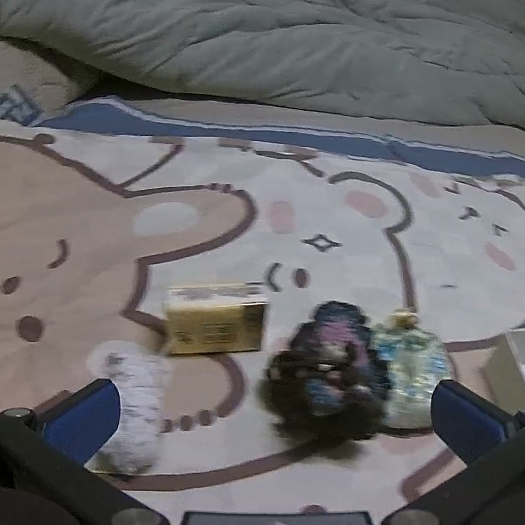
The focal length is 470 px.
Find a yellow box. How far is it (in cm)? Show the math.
Position in the image: (207, 319)
Edges: (165, 321), (265, 315)
Span in the image = √((265 - 165)² + (321 - 315)²) = 100 px
True span ≈ 7.1 cm
Depth = focal length · true span / span in the image = 470 · 7.1 / 100 = 33.4 cm
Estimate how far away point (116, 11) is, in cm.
55.3
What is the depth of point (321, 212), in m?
0.49
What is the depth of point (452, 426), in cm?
12.2
